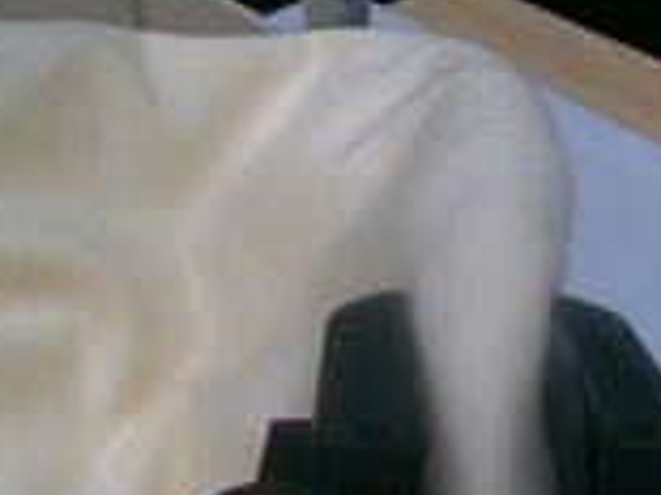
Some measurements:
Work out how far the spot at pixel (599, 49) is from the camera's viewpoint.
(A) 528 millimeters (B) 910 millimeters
(A)
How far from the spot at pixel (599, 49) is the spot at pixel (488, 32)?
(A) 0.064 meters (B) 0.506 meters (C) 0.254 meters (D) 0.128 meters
(A)
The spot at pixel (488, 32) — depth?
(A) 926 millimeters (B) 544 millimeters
(B)
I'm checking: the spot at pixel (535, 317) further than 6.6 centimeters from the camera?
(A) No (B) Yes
(B)
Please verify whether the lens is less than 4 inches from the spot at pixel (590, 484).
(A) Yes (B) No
(A)
